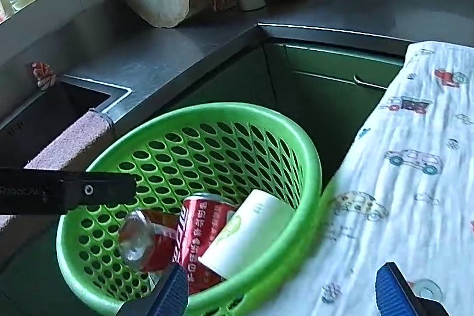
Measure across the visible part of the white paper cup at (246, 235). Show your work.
Actual span ≈ 8.3 cm
Edge pixels: (217, 273), (277, 198)
Apparent span = √((277 - 217)² + (273 - 198)²) = 96 px
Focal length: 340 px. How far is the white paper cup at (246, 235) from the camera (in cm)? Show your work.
Depth = focal length · actual span / apparent span = 340 · 8.3 / 96 = 29.4 cm
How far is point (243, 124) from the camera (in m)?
0.387
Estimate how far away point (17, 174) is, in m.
0.112
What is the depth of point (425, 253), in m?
0.224
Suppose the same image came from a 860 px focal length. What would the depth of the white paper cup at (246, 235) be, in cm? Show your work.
Depth = focal length · actual span / apparent span = 860 · 8.3 / 96 = 74.4 cm
